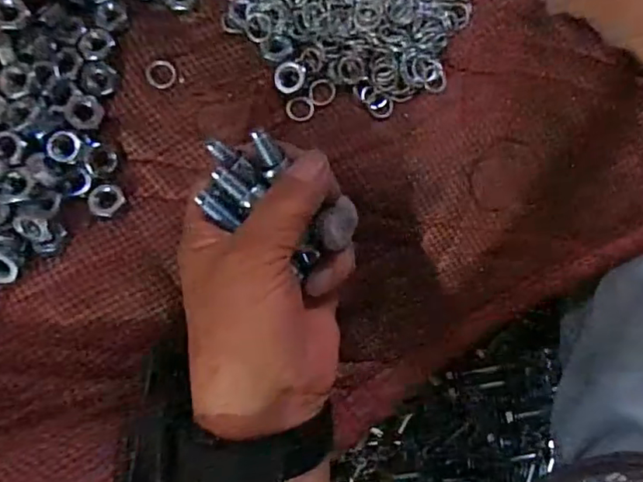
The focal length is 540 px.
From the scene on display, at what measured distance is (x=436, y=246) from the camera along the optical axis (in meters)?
0.298

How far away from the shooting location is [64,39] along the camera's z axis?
287 mm

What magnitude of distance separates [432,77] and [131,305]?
0.619 ft

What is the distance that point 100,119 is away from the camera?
284 mm

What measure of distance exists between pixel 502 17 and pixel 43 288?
26.7 centimetres

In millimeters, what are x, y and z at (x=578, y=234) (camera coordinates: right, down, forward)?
(158, -4, 308)

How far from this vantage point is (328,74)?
0.912 ft

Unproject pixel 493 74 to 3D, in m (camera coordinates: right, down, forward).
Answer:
(0.093, -0.090, 0.277)

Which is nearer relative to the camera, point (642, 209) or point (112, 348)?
point (112, 348)

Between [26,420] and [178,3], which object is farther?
[178,3]

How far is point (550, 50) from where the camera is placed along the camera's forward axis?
0.274 m

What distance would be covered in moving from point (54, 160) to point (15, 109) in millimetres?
29

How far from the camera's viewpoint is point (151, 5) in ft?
0.968

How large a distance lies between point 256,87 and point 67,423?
17.9 cm

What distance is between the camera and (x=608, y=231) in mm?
307

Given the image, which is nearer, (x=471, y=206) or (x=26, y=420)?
(x=26, y=420)

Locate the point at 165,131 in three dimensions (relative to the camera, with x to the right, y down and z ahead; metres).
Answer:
(-0.076, -0.055, 0.285)

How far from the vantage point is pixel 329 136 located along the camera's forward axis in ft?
0.912

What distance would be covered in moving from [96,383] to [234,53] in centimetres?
17.3

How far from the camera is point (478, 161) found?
281 mm

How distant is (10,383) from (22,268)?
0.052 m
